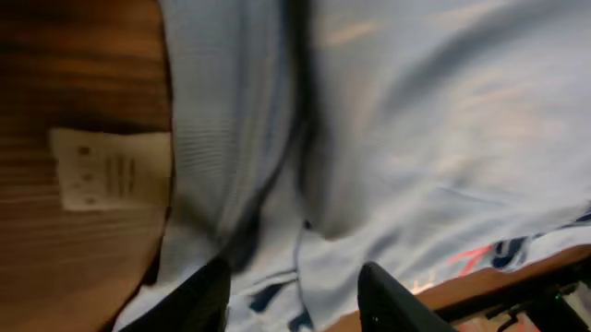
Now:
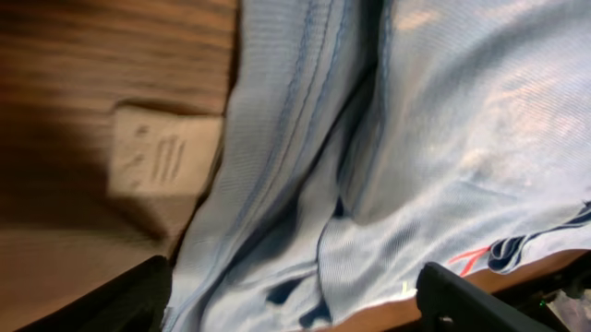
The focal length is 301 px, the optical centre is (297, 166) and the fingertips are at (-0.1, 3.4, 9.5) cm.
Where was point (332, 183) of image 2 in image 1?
[295, 197]
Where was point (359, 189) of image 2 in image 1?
[323, 202]
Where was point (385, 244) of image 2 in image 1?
[367, 251]
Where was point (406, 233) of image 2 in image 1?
[388, 240]
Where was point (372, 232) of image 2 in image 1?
[351, 240]
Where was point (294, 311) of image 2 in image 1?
[278, 317]
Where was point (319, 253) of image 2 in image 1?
[298, 260]
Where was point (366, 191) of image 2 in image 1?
[330, 203]
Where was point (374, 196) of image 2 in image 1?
[341, 208]
